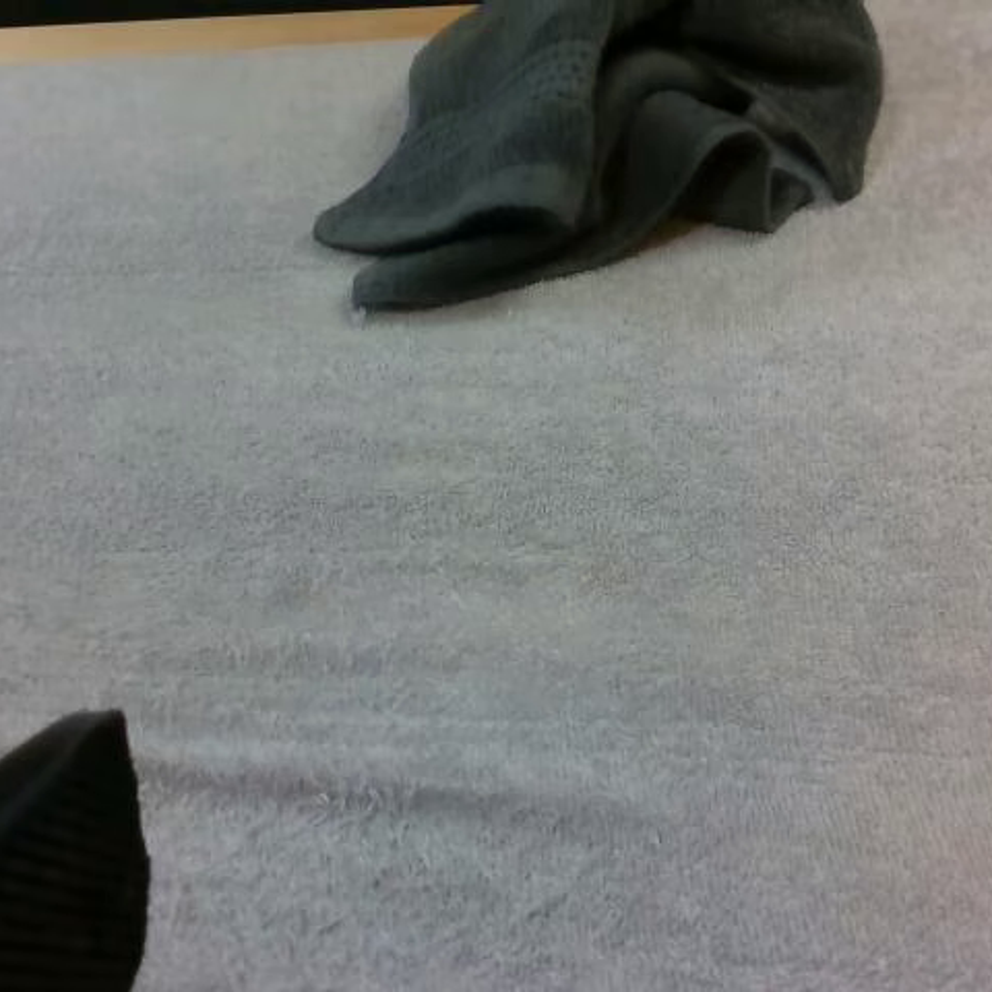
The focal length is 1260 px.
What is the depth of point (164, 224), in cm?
59.1
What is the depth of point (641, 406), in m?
0.469
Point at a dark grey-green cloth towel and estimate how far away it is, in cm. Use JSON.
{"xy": [571, 125], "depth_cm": 50.4}
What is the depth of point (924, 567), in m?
0.405
